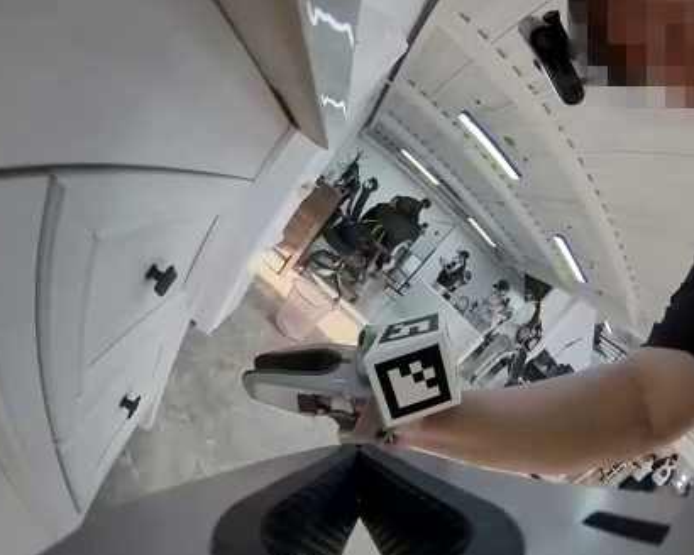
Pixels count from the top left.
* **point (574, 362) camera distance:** 484.6 centimetres.
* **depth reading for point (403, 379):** 17.3 centimetres.
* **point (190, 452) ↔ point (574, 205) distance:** 489.1 centimetres.
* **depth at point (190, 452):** 53.4 centimetres.
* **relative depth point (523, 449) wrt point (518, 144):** -298.8 centimetres.
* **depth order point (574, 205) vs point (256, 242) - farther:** Point (574, 205).
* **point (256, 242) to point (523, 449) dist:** 87.1 centimetres.
